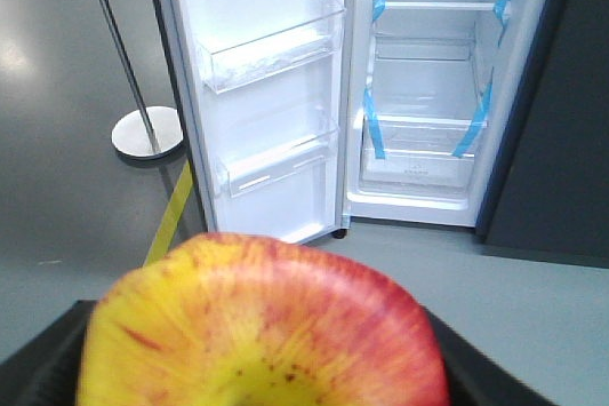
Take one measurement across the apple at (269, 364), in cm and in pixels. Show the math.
Actual size ≈ 5.7 cm
Edge pixels: (81, 364), (442, 364)
Apparent size = 442 - 81 = 361 px
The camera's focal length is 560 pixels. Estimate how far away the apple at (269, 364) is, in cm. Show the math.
Depth = focal length * actual size / apparent size = 560 * 5.7 / 361 = 8.8 cm
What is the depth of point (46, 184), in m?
1.90
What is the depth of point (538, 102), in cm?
116.7
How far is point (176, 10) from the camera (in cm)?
93.4
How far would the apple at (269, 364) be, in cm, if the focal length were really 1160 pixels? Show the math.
Depth = focal length * actual size / apparent size = 1160 * 5.7 / 361 = 18.3 cm
